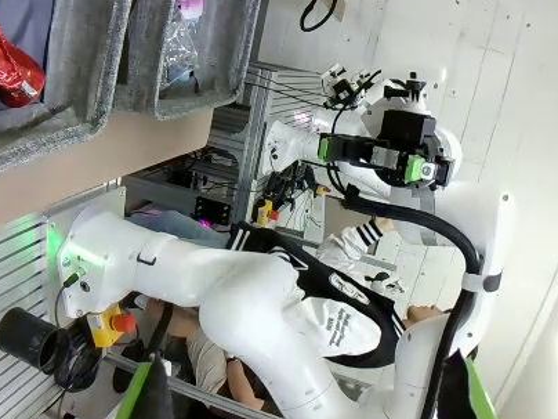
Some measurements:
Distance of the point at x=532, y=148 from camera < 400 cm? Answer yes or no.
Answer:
Yes.
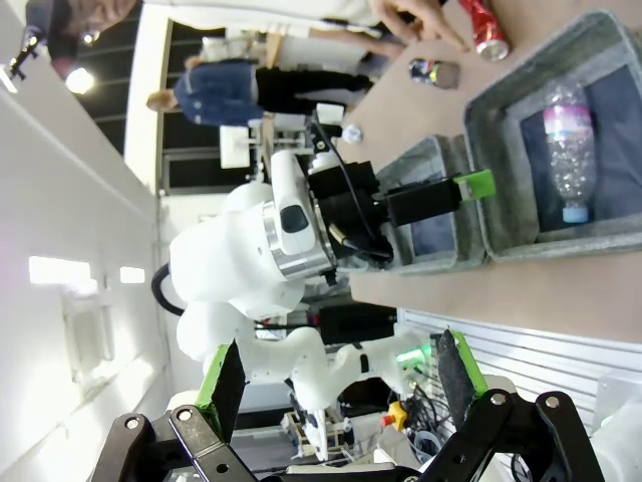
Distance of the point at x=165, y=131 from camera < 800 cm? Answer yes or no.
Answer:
Yes.
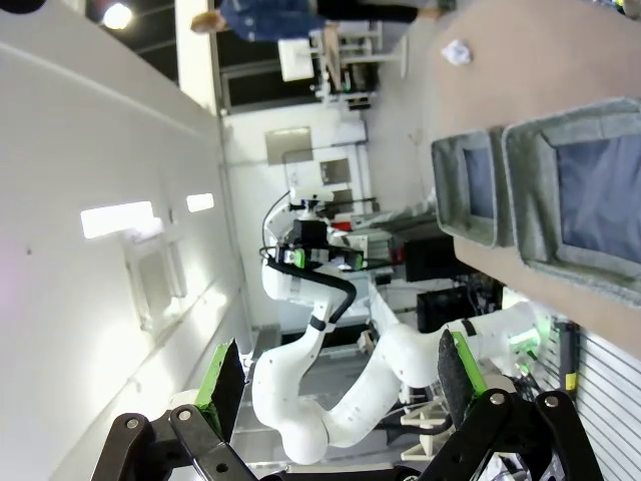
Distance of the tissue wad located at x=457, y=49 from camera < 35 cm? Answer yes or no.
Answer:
No.
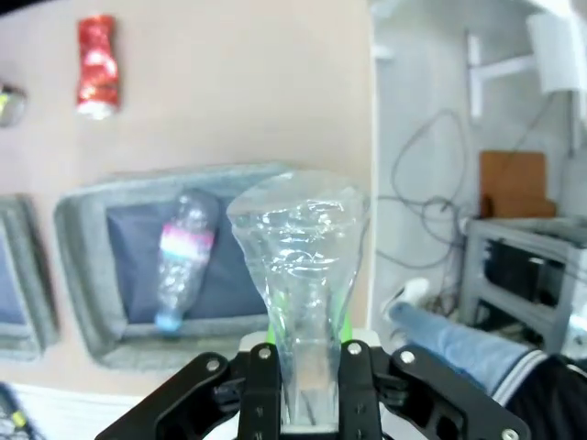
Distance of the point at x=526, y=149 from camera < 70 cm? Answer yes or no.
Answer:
No.
